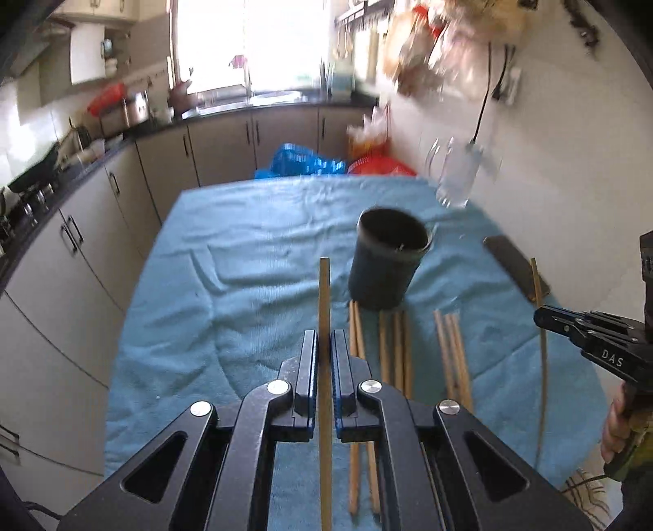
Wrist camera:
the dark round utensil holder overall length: 12 cm
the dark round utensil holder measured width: 7 cm
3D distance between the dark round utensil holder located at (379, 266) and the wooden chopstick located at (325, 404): 17 cm
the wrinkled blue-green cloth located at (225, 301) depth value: 30 cm
